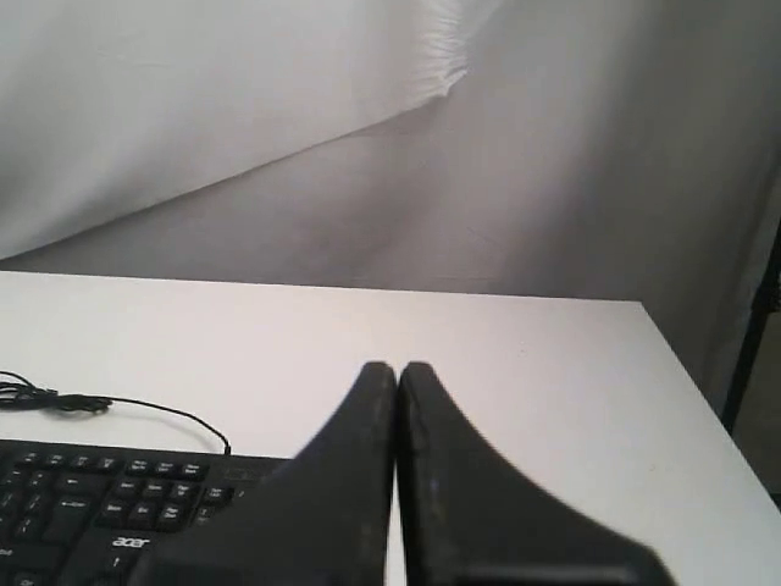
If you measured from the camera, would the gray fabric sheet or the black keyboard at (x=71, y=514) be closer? Of the gray fabric sheet and the black keyboard at (x=71, y=514), the one in front from the camera's view is the black keyboard.
